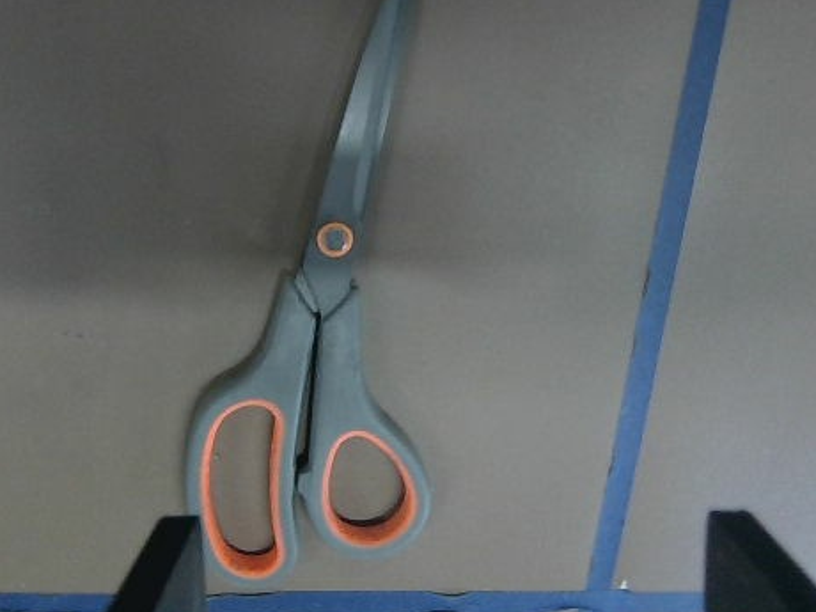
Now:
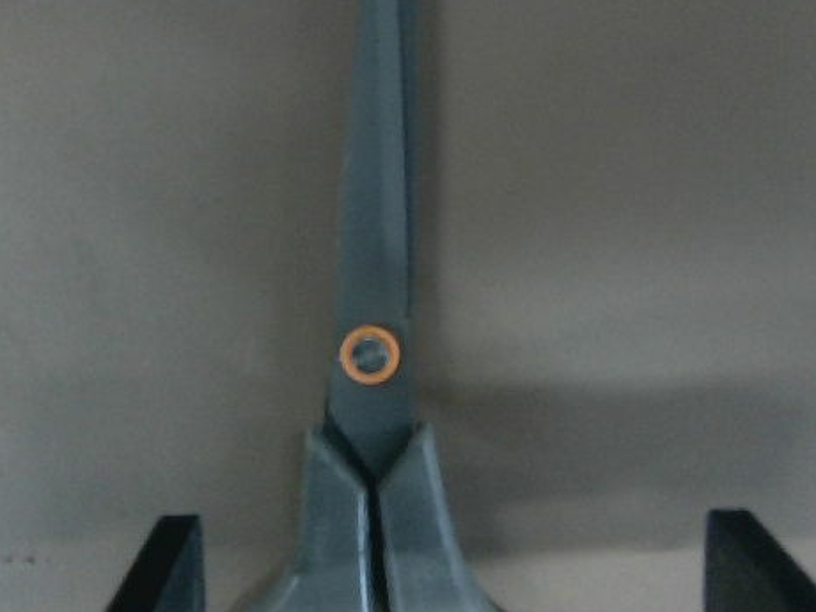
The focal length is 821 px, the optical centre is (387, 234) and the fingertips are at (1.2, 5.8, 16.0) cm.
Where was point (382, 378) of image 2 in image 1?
[339, 255]
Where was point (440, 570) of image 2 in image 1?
[351, 376]
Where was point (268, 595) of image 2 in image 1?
[242, 373]
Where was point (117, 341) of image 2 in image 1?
[171, 203]
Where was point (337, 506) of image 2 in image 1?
[296, 326]
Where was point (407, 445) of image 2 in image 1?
[346, 298]
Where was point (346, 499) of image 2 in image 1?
[302, 323]
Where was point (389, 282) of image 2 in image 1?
[354, 203]
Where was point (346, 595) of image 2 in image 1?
[291, 381]
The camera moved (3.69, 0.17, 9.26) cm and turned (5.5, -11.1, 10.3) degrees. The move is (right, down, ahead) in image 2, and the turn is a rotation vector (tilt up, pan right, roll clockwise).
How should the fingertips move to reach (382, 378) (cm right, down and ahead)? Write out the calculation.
Same point in image 1: (339, 255)
Lens distortion: small
Without the rotation = (339, 255) rotated by (-5.5, 11.1, -10.3) degrees = (510, 329)
Shift in x = 510 - 382 = 128 px
Pixels from centre = 510 - 387 = 123 px
Depth = (focal length · move right - pixels from centre · move ahead) / shift = (821 · 3.69 - 123 · 9.26) / 128 = (3029.49 - 1138.98) / 128 = 1890.51 / 128 = 14.8 cm
Right of the camera = (x - centre x) · depth / focal length = (382 - 387) · 14.8 / 821 = -0.1 cm
Down from the camera = (y - centre y) · depth / focal length = (378 - 234) · 14.8 / 821 = 2.6 cm
Offset = (right, down, depth) - fingertips = (-0.1, 2.6, 14.8) - (1.2, 5.8, 16.0) = (-1.3, -3.2, -1.2) cm
Is that point where the fingertips would close? no
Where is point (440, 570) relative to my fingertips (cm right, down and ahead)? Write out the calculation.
Same point in image 1: (351, 376)
Lens distortion: small
Without the rotation = (351, 376) rotated by (-5.5, 11.1, -10.3) degrees = (546, 451)
Shift in y = 451 - 570 = -119 px
Pixels from centre = 451 - 234 = 217 px
Depth = (focal length · move down - pixels from centre · move ahead) / shift = (821 · 0.17 - 217 · 9.26) / (-119) = (139.57 - 2009.42) / (-119) = -1869.85 / (-119) = 15.7 cm
Right of the camera = (x - centre x) · depth / focal length = (440 - 387) · 15.7 / 821 = 1.0 cm
Down from the camera = (y - centre y) · depth / focal length = (570 - 234) · 15.7 / 821 = 6.4 cm
Offset = (right, down, depth) - fingertips = (1.0, 6.4, 15.7) - (1.2, 5.8, 16.0) = (-0.2, 0.6, -0.3) cm
Is that point where the fingertips would close? yes
